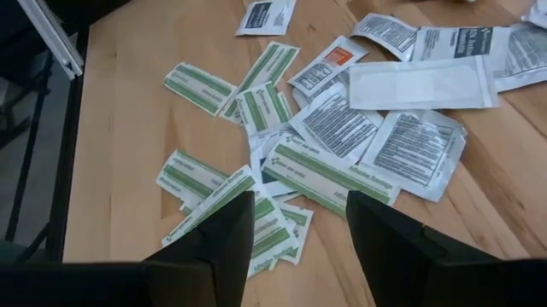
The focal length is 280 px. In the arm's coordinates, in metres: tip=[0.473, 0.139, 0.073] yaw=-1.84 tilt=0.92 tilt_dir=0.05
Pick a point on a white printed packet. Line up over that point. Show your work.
White printed packet: at (413, 153)
Going straight down, the gripper lands at: (342, 236)
Offset right in the image ≈ 0.050 m
Offset up in the image ≈ 0.047 m
Image right, in the arm's axes = (cos(yaw), sin(yaw)) = (cos(-1.84), sin(-1.84)) = (-0.266, -0.964)
Image up, in the arm's axes = (-sin(yaw), cos(yaw)) = (0.964, -0.266)
Move = offset right × image right + offset up × image up = 0.050 × (-0.266, -0.964) + 0.047 × (0.964, -0.266) = (0.032, -0.061) m
New position = tip + move = (0.473, 0.139) + (0.032, -0.061) = (0.505, 0.078) m
Length of the move = √(0.032² + (-0.061)²) = 0.069 m
Lined up already (within 0.02 m)? 0.069 ≥ 0.02, so no
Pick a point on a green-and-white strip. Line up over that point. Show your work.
Green-and-white strip: at (200, 86)
Going straight down, the gripper lands at: (342, 236)
Offset right in the image ≈ -0.119 m
Offset up in the image ≈ 0.151 m
Image right, in the arm's axes = (cos(yaw), sin(yaw)) = (cos(-1.84), sin(-1.84)) = (-0.266, -0.964)
Image up, in the arm's axes = (-sin(yaw), cos(yaw)) = (0.964, -0.266)
Move = offset right × image right + offset up × image up = -0.119 × (-0.266, -0.964) + 0.151 × (0.964, -0.266) = (0.177, 0.075) m
New position = tip + move = (0.473, 0.139) + (0.177, 0.075) = (0.650, 0.214) m
Length of the move = √(0.177² + 0.075²) = 0.192 m
Lined up already (within 0.02 m)? 0.192 ≥ 0.02, so no
